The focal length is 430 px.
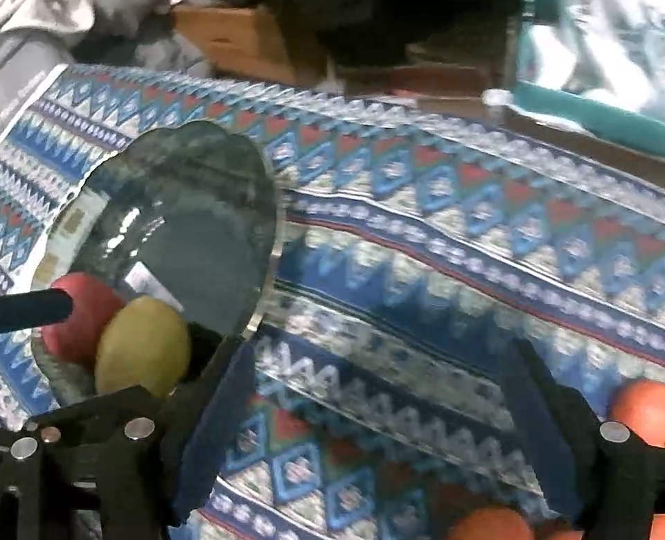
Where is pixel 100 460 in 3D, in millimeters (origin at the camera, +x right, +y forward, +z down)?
(-45, 67, 37)

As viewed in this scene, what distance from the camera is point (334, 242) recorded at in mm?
287

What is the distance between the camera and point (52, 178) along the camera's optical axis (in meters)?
0.425

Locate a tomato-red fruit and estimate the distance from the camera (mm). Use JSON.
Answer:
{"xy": [650, 409], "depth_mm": 184}

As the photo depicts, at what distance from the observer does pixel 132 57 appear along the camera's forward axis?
76.5 cm

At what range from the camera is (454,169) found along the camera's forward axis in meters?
0.292

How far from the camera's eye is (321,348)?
0.257 meters

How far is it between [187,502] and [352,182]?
0.263 metres

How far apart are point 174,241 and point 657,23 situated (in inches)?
22.28

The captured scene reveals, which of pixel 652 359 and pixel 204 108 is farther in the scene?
pixel 204 108

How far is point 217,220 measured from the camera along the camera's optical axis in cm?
33.8

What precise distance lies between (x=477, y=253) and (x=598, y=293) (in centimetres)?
9.1

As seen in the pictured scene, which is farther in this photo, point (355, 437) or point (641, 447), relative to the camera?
point (355, 437)

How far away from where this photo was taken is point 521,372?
94 mm

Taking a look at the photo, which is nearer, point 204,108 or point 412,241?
point 412,241

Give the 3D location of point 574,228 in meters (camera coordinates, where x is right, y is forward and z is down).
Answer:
(0.168, 0.263, -0.027)

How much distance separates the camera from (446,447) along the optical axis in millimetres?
232

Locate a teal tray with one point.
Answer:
[642,113]

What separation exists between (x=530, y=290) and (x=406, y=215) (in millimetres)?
98

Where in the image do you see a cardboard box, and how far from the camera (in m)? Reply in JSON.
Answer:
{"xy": [234, 39], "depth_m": 0.803}
